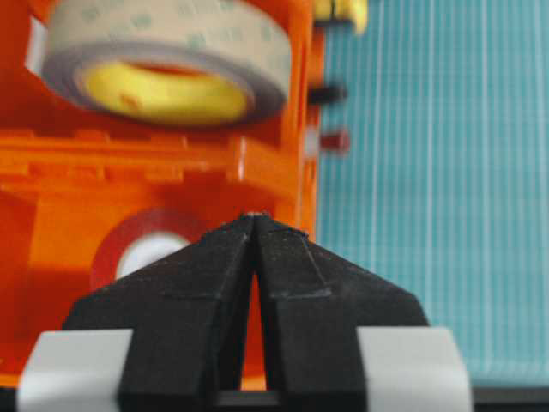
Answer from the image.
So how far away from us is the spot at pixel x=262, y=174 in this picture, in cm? 24.9 cm
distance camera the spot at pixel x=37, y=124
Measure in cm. 34.7 cm
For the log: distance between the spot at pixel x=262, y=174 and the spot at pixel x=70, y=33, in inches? 4.0 in
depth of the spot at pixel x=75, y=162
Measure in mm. 247 mm
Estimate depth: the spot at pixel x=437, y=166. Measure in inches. 20.3 in
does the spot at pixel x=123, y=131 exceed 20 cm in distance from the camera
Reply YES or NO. YES
